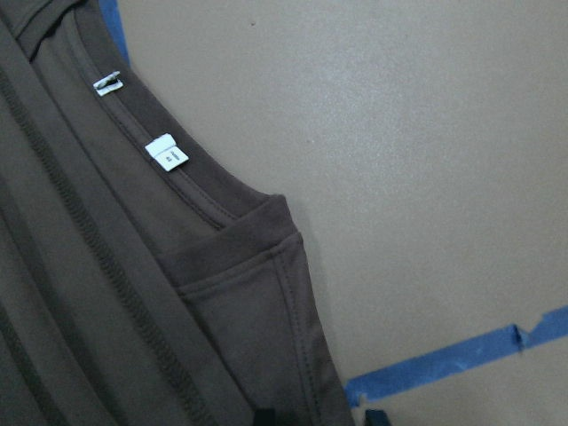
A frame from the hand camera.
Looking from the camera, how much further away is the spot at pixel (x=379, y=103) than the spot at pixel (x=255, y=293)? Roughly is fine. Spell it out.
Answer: One inch
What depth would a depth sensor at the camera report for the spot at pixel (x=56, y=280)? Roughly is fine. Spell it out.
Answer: Seven inches
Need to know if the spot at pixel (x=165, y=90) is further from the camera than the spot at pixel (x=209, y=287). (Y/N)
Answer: Y
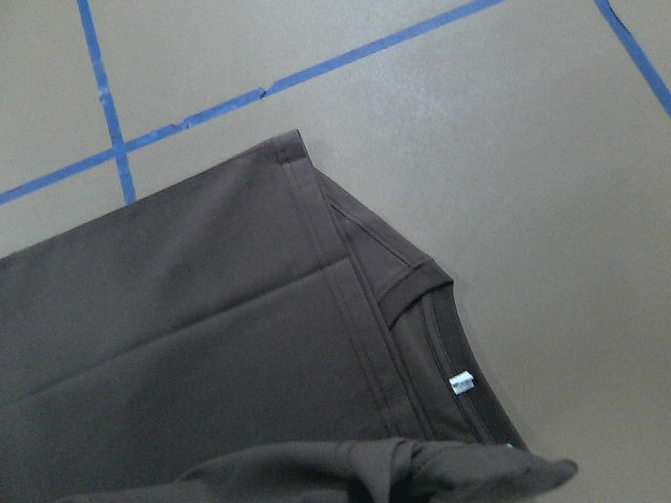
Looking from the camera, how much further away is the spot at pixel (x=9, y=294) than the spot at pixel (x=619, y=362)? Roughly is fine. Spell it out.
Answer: Three inches
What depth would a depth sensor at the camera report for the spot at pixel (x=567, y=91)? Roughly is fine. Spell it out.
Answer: Fourteen inches
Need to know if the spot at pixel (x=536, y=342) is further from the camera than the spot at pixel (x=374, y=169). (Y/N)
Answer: N
